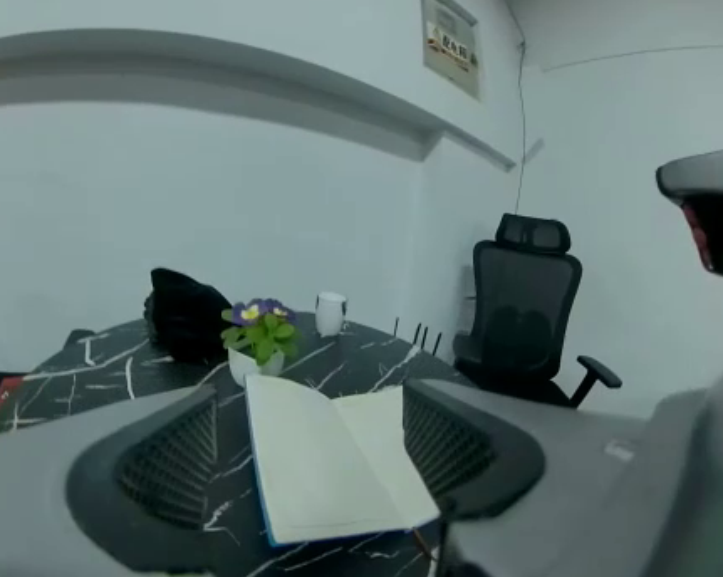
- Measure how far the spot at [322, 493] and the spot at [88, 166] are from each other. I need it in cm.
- ~89.5 cm
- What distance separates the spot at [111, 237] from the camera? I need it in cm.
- ~49.2 cm
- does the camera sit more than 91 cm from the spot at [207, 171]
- nope
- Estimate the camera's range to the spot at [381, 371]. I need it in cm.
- ~49.6 cm
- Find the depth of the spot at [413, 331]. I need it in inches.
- ~46.8 in
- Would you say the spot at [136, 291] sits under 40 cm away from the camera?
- nope
